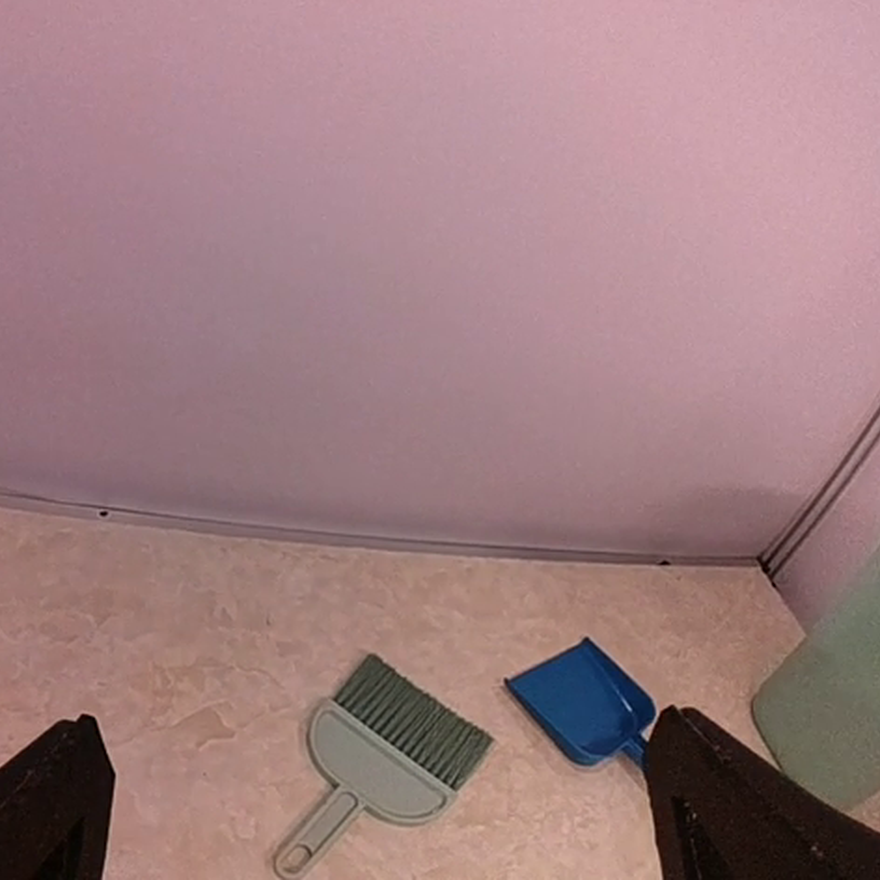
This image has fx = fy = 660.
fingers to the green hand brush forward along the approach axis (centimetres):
23
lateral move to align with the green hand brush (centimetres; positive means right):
+2
